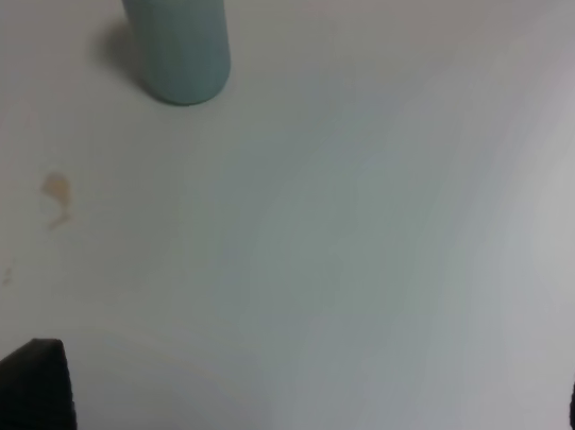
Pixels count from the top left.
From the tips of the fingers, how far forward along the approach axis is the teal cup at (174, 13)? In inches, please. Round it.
13 inches
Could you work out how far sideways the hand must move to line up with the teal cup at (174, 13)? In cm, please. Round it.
Left by 8 centimetres
